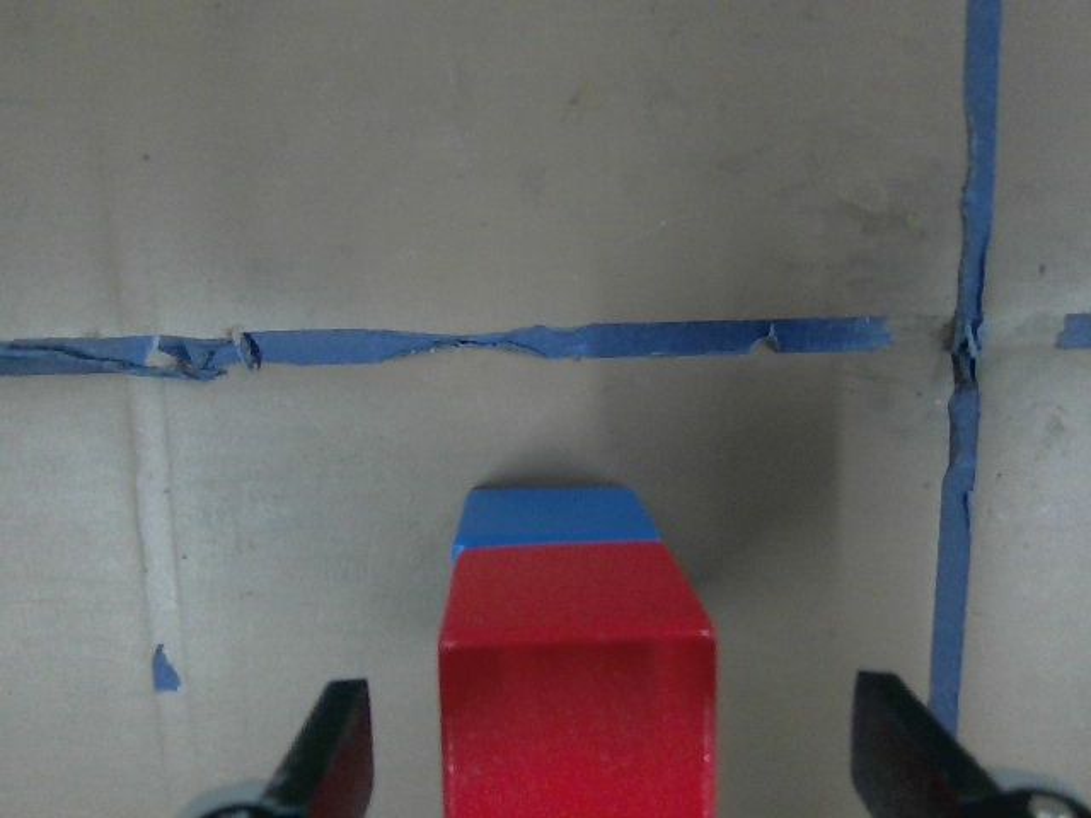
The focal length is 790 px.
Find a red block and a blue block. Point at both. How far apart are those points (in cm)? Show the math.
Red block: at (577, 648), depth ≈ 13.8 cm
Blue block: at (498, 515), depth ≈ 20.7 cm
Offset across the image ≈ 2.3 cm
Depth offset = 20.7 - 13.8 = 6.9 cm
Distance = √(offset across the image² + depth offset²) = √(2.3² + 6.9²) = 7.3 cm
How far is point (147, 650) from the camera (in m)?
0.24
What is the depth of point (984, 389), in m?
0.23
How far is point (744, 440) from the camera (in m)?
0.23
